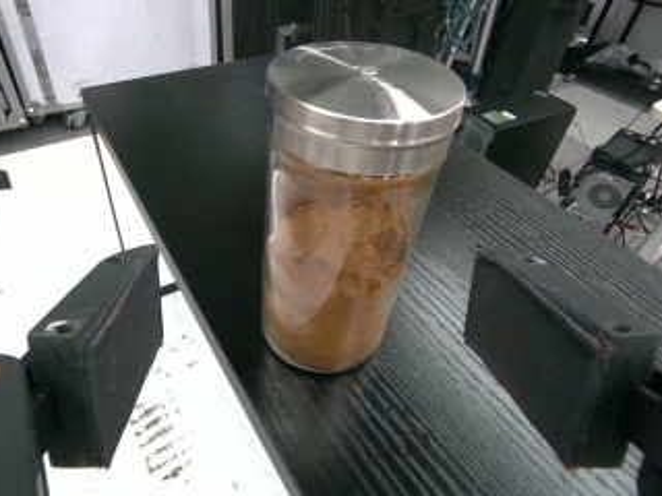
What's the minimum gripper opening that fits around the shaker jar? Answer: I'd estimate 4.3 cm.
I'd like the real length of the shaker jar, please. Answer: That's around 10.3 cm.
